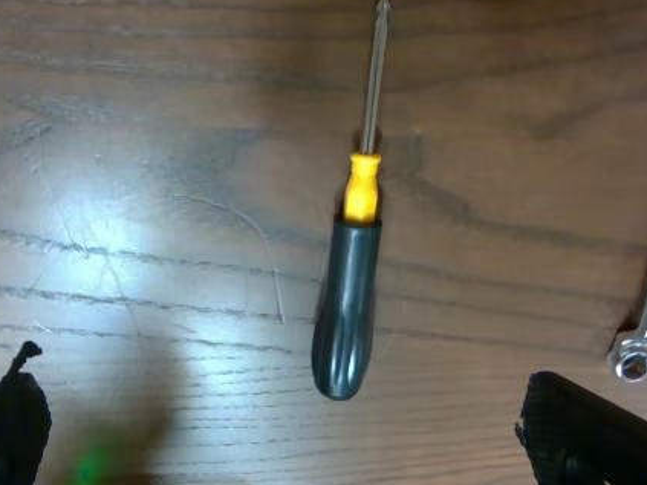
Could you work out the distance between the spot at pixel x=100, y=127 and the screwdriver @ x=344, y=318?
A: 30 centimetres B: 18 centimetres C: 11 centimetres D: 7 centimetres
C
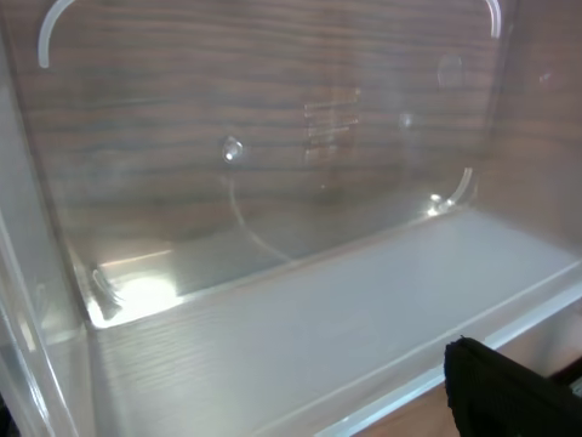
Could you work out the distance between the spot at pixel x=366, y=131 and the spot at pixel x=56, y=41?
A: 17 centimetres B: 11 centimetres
A
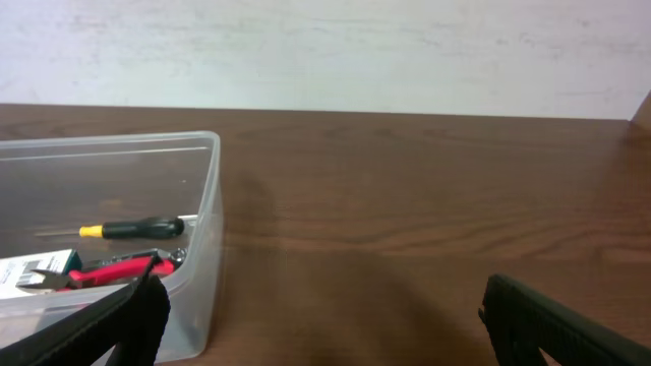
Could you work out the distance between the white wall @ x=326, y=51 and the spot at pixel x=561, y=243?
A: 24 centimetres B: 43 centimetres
B
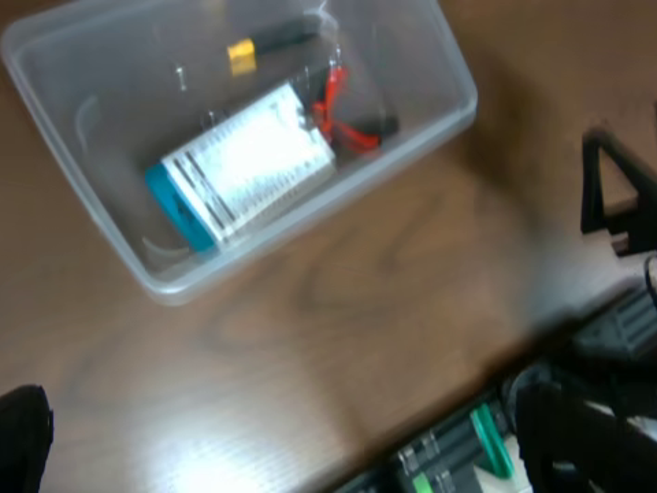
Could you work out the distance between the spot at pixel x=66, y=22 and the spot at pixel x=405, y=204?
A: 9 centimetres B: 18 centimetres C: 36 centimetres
C
